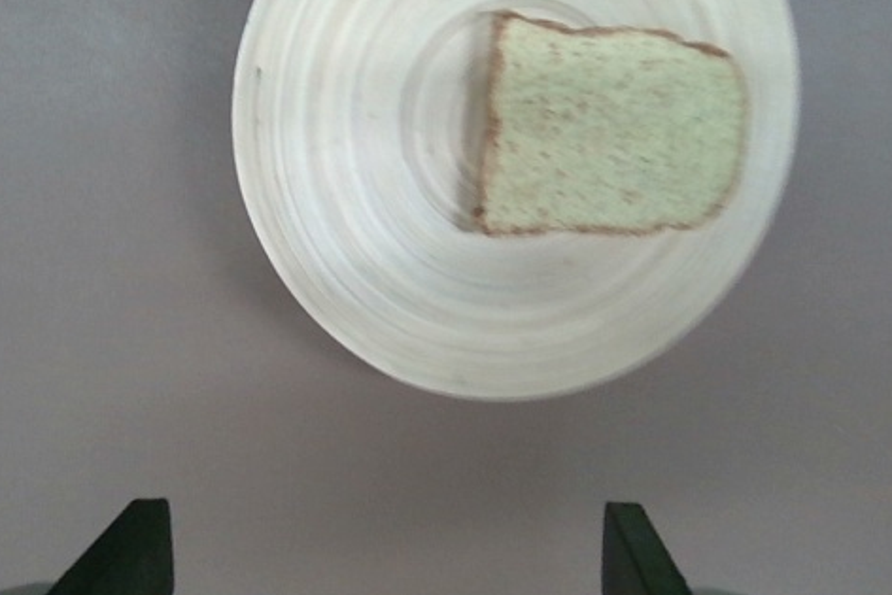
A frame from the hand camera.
to get centred horizontally in the frame, the bread at [613, 129] needs to go left.
The bread at [613, 129] sits, compared with the plate at [369, 186], to the right in the photo.
